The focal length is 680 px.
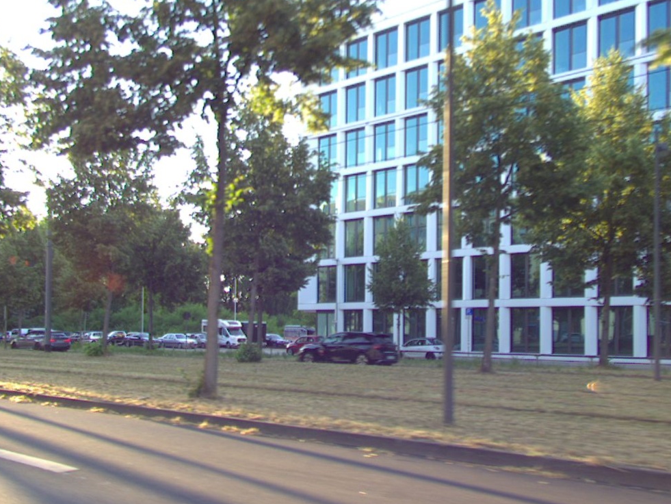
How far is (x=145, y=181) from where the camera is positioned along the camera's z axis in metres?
33.2

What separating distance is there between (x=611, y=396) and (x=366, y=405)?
18.3ft

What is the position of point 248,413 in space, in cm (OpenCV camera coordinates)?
(-126, 228, 969)

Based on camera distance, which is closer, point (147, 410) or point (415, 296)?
point (147, 410)

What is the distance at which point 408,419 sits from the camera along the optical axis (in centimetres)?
935

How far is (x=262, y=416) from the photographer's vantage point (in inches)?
377

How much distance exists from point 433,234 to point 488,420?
39.6 meters

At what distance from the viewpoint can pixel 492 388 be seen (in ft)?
52.8

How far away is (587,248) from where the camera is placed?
28322 mm

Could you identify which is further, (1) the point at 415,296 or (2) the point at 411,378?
(1) the point at 415,296

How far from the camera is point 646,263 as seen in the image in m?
28.7

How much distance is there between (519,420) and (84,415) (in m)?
6.82

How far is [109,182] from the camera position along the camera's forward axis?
105ft

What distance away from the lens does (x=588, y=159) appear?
2133 cm

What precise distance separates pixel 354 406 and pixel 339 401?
1.17 m

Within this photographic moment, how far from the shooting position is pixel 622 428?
9.58m

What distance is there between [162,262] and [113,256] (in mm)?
17201

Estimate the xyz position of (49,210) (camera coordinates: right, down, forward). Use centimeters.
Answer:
(-1347, -192, 3153)

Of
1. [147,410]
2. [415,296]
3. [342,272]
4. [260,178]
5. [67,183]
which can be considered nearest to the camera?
[147,410]

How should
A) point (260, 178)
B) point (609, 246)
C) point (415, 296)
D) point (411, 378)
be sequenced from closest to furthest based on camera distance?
point (411, 378) → point (260, 178) → point (609, 246) → point (415, 296)

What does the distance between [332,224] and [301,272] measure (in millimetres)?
11648

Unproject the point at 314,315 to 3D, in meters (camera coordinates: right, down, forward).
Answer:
(-1.74, 4.99, 55.03)

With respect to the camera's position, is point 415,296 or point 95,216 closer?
point 95,216
